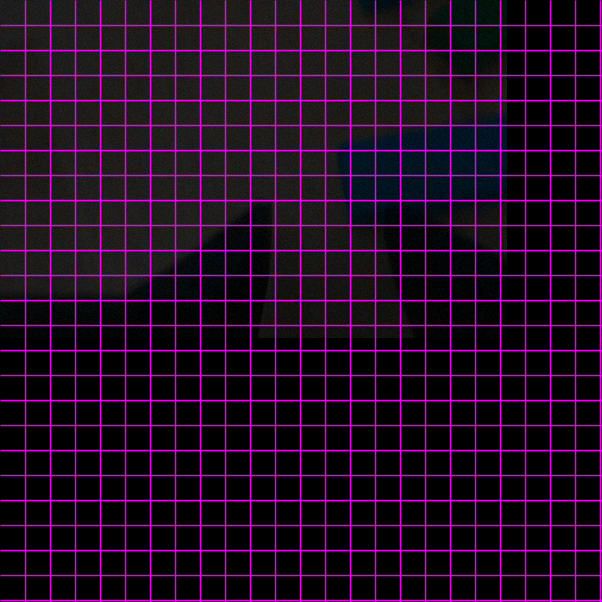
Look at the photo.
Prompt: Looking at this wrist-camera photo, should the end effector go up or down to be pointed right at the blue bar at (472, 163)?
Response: up

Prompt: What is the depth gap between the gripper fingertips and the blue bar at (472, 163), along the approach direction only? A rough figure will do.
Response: 10 millimetres

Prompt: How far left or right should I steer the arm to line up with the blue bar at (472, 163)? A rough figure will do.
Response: right by 43 millimetres

